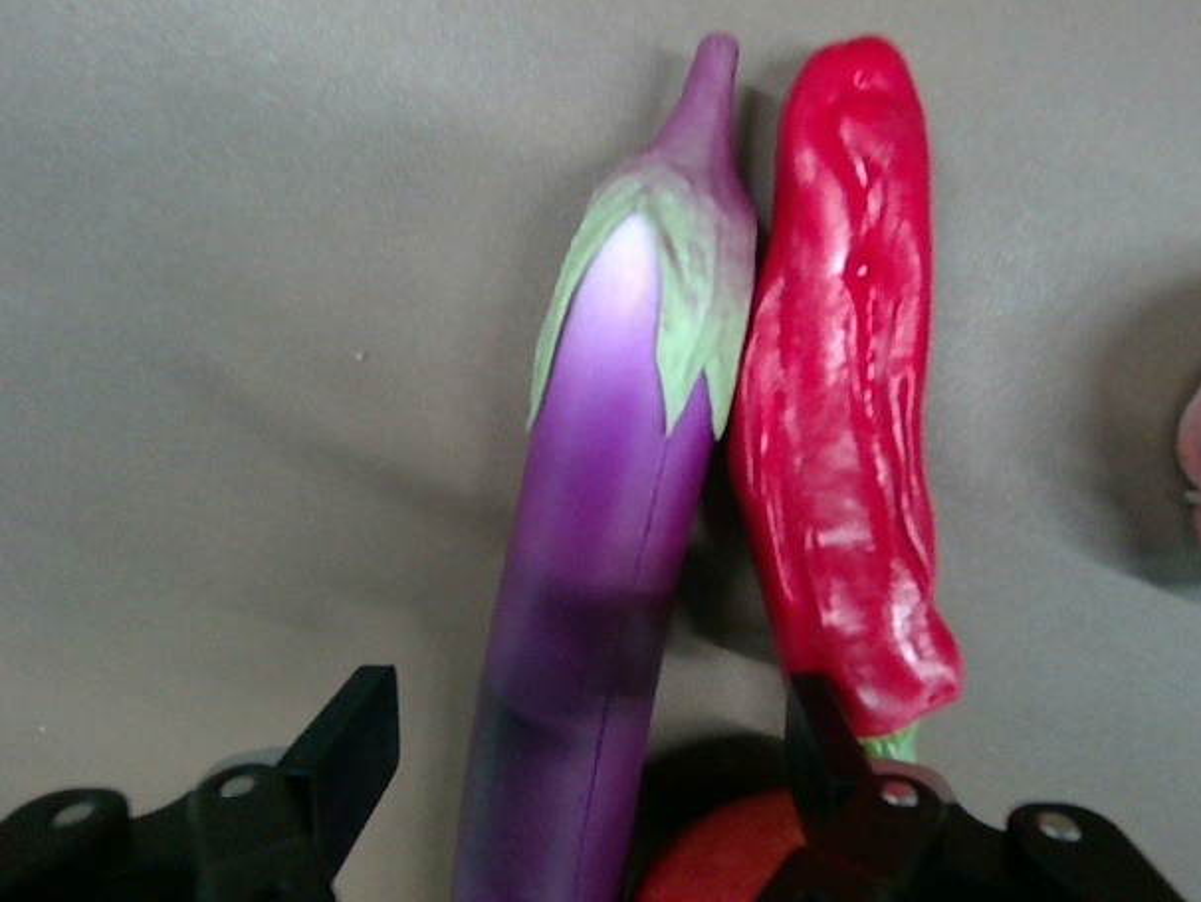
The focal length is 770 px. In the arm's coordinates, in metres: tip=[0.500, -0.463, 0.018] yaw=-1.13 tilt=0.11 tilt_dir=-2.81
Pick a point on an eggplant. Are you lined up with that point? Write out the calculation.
Eggplant: pixel (595, 585)
Going straight down, the gripper lands at: (592, 725)
Gap right in the picture: about 0.002 m
Gap up in the picture: about 0.038 m
Picture right, in the arm's axes = (cos(yaw), sin(yaw)) = (cos(-1.13), sin(-1.13)) = (0.427, -0.904)
Picture up, in the arm's axes = (-sin(yaw), cos(yaw)) = (0.904, 0.427)
Move = gap right * picture right + gap up * picture up = 0.002 * (0.427, -0.904) + 0.038 * (0.904, 0.427) = (0.035, 0.014) m
Target = tip + move = (0.500, -0.463) + (0.035, 0.014) = (0.535, -0.449) m
Length of the move = sqrt(0.035^2 + 0.014^2) = 0.038 m
Lined up (within 0.02 m)? 0.038 >= 0.02, so no
